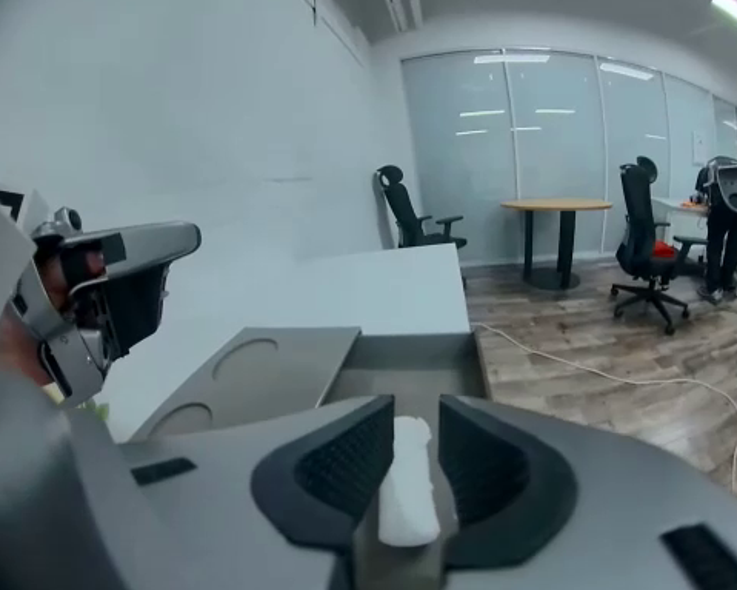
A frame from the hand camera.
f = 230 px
viewer distance to the point at 457,342 (centimetres) = 23
depth gap the point at 300,151 vs the drawer at pixel 403,355 (centimetres) = 66
farther from viewpoint the point at 500,392 vs the point at 446,190 = point at 446,190
measured depth of the point at 506,96 (centimetres) = 159
